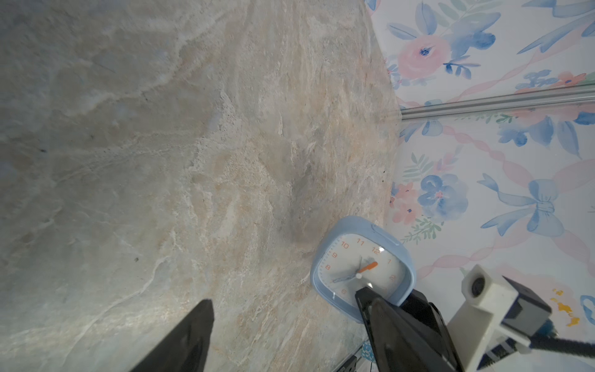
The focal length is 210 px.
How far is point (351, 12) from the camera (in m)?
0.38
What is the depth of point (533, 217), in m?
0.56
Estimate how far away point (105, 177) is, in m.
0.13
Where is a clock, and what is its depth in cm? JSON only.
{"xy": [362, 257], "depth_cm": 22.5}
